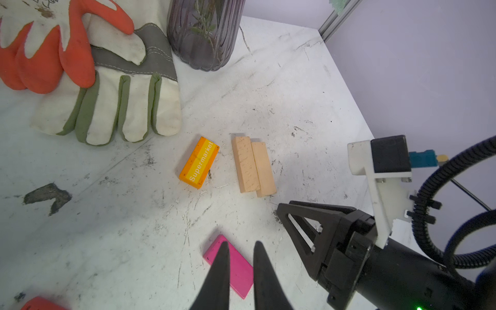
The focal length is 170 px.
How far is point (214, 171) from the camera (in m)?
0.24
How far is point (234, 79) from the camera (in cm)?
30.8
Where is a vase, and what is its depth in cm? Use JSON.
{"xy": [204, 22], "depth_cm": 22.7}
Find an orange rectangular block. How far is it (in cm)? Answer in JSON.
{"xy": [193, 173], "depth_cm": 21.1}
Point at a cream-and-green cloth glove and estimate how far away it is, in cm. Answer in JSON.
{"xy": [130, 101], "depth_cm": 21.2}
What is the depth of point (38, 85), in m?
0.18
